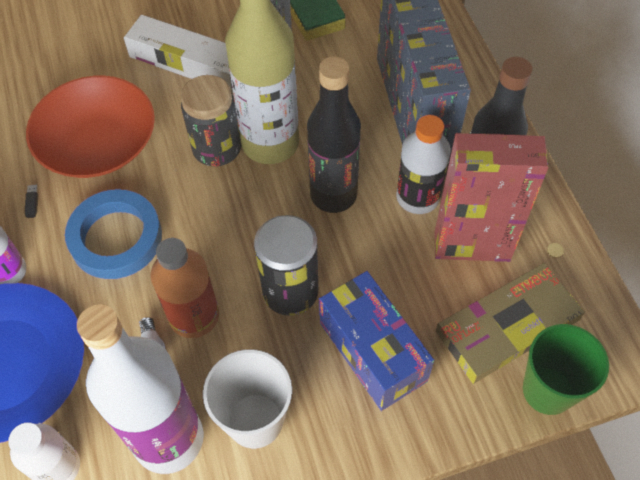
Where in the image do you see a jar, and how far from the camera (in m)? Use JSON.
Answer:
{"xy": [211, 120], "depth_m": 0.957}

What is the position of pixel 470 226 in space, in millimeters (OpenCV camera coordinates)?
(168, -15, 898)

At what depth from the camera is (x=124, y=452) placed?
33.73 inches

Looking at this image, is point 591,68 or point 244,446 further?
point 591,68

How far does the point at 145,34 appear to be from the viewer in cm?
110.2

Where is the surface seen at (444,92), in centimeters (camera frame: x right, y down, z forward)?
(13.9, -16.4, 89.8)

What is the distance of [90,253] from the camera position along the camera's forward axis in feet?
3.118

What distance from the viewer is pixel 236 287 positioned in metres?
0.953

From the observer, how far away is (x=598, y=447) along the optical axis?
1.623m

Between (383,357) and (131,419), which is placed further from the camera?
(383,357)

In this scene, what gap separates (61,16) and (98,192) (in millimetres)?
322

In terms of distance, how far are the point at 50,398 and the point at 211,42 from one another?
20.17 inches

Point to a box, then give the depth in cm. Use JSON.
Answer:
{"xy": [177, 49], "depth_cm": 108.8}

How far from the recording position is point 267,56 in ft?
2.870

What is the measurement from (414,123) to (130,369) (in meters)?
0.473

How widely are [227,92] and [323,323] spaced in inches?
11.65

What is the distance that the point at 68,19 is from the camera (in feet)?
3.849

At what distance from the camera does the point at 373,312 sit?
86.0cm

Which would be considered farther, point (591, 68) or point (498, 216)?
point (591, 68)
